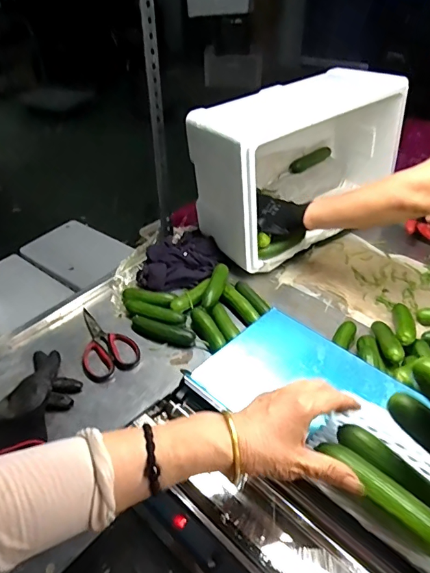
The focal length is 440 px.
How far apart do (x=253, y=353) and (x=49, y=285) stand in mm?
1349

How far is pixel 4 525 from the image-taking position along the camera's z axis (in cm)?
29.0

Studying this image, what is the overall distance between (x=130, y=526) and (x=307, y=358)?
279 mm

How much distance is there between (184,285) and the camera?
91.8 cm

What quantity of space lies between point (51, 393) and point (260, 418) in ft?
1.465

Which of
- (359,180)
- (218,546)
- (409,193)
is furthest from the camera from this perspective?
(359,180)

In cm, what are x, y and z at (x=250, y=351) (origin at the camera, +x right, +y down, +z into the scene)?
(4.6, 8.3, 56.1)

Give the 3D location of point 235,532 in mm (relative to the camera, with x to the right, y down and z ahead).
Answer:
(19, 223, 395)

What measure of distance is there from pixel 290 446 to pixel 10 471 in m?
0.218

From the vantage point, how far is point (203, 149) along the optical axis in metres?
0.863

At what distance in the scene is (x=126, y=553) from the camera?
0.432m

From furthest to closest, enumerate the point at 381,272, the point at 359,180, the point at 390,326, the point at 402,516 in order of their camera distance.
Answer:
the point at 359,180, the point at 381,272, the point at 390,326, the point at 402,516

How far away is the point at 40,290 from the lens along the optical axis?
169.2 centimetres

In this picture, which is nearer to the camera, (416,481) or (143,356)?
(416,481)

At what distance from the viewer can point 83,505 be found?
1.039 ft

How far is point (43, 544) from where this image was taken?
312 mm

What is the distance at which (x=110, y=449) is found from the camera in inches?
13.36

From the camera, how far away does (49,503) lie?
0.304 m

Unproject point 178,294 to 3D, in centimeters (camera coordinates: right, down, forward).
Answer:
(-7.5, 1.7, 88.7)

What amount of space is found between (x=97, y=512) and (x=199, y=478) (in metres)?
0.188

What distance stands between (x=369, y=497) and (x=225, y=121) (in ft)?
2.416

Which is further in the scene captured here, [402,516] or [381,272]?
[381,272]

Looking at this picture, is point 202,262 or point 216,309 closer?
point 216,309
